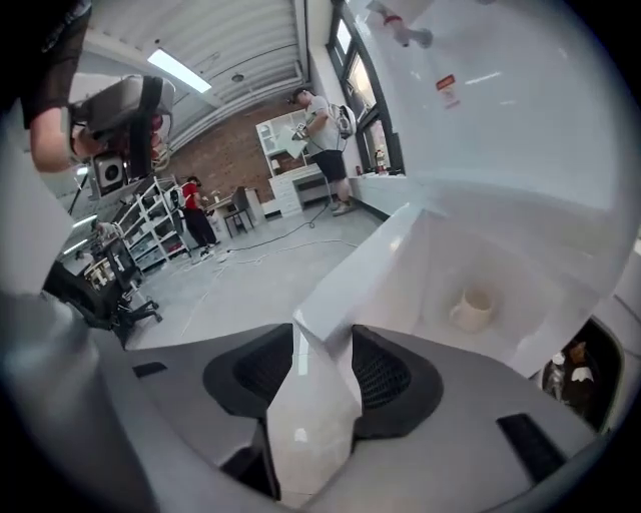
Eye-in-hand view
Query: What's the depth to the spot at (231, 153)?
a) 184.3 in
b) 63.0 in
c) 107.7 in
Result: c) 107.7 in
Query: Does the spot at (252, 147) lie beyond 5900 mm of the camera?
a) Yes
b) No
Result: b) No
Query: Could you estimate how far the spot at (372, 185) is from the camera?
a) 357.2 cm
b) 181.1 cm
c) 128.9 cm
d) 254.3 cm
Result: c) 128.9 cm
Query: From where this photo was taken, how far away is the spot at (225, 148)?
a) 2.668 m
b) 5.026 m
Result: a) 2.668 m
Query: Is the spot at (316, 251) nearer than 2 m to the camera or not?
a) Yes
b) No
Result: a) Yes
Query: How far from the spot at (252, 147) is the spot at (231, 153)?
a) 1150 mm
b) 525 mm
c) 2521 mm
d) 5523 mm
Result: b) 525 mm
